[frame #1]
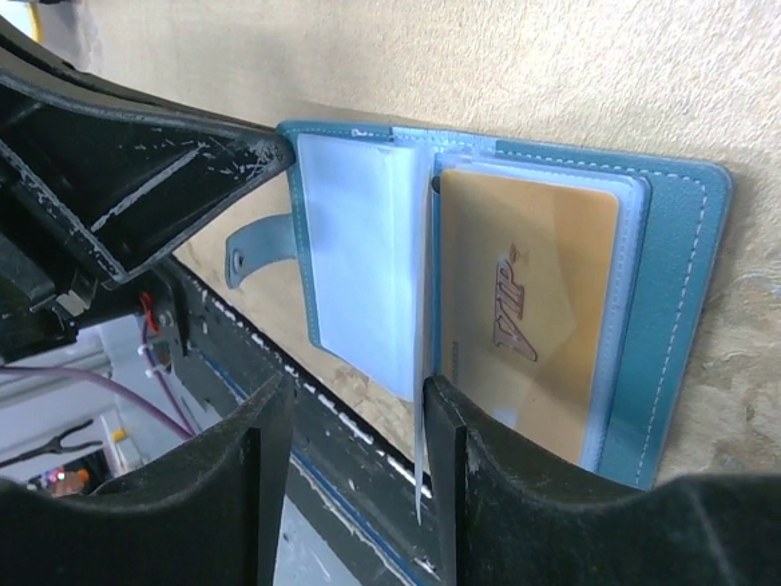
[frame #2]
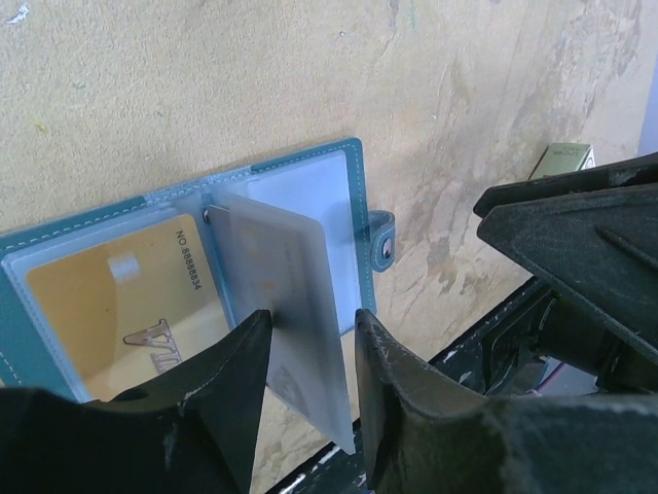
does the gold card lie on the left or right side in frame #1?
right

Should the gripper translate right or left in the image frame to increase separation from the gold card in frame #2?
right

